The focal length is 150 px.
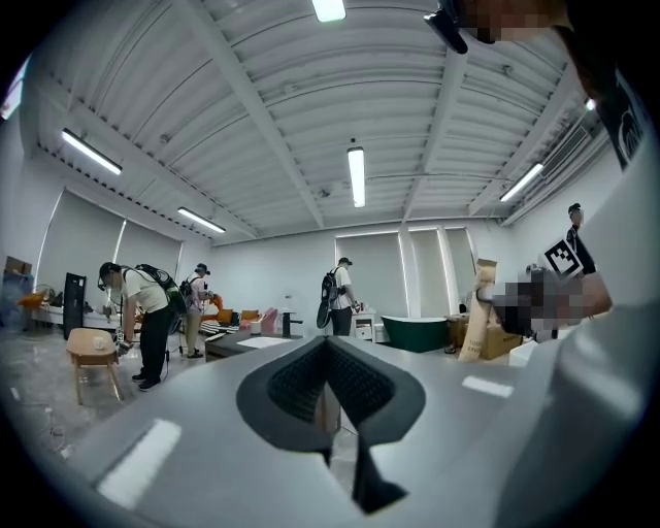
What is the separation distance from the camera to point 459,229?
11.440ft

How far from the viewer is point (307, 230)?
3904 millimetres

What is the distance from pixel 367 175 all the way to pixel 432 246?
2481mm

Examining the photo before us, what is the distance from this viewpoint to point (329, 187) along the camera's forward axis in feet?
7.278

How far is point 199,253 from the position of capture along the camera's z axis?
4.081m

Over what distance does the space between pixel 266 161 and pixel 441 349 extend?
431.8 centimetres

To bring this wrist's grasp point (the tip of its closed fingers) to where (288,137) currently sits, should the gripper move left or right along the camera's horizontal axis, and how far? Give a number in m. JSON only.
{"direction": "left", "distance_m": 0.522}

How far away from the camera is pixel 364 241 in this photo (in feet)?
12.648

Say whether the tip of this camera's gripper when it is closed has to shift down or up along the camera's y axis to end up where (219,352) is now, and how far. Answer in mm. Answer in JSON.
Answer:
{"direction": "down", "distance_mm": 498}

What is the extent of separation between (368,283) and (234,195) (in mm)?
3443

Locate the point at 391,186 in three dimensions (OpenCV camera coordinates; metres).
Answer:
(1.172, -1.422, 2.624)

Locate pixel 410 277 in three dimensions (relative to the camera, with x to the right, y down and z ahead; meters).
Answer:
(1.921, 0.366, 3.375)

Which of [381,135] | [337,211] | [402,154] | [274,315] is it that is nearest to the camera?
[381,135]

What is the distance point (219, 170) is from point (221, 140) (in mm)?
603

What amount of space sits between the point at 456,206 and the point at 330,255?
3.456 m

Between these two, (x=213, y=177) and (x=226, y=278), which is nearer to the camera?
(x=213, y=177)

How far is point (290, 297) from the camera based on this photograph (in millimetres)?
3445

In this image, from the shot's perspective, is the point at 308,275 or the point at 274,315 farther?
the point at 308,275

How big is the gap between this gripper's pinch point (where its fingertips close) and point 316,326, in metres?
3.667

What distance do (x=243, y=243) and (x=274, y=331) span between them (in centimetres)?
277.9

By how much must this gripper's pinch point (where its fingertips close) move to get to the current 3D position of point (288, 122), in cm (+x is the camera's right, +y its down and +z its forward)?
(-48.2, -171.1, 133.4)

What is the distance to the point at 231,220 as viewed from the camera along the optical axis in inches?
127.31

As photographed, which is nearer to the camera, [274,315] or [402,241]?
[274,315]

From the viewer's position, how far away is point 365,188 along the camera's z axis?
270.3cm

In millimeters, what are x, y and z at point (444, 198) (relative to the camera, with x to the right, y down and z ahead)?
(2630, -1442, 2898)

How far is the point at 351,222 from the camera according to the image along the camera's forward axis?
370.4 centimetres

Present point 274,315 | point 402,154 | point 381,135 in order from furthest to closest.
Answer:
point 274,315
point 402,154
point 381,135
